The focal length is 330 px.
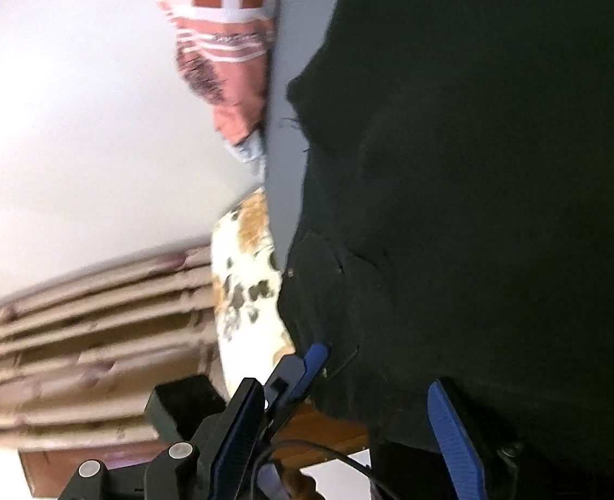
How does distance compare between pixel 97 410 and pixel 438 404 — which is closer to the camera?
pixel 438 404

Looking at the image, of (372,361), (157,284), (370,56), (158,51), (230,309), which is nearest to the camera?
(370,56)

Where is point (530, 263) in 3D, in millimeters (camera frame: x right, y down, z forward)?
(61, 2, 76)

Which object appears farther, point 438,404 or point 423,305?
point 423,305

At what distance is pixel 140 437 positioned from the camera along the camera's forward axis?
1.059 m

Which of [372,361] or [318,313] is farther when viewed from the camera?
[318,313]

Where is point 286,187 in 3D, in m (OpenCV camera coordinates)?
(-0.033, -0.098, 0.516)

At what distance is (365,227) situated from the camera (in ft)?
0.566

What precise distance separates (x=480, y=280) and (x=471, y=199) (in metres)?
0.027

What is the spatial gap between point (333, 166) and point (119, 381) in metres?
1.355

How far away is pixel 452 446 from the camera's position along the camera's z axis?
79 millimetres

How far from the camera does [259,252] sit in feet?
3.011

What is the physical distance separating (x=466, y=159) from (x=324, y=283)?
0.198m

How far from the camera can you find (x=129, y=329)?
3.833 ft

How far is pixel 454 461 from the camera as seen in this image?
7.4cm

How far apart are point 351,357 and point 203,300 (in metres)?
1.098

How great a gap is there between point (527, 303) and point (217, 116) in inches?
27.83

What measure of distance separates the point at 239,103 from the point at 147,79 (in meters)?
0.278

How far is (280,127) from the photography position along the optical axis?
47.9 centimetres

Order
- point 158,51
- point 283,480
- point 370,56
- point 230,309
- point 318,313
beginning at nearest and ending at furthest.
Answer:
1. point 370,56
2. point 283,480
3. point 318,313
4. point 158,51
5. point 230,309

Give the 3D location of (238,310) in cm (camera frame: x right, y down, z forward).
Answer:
(-20.3, 17.2, 95.3)

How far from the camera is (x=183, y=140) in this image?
81.4 centimetres

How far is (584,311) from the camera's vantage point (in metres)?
0.060
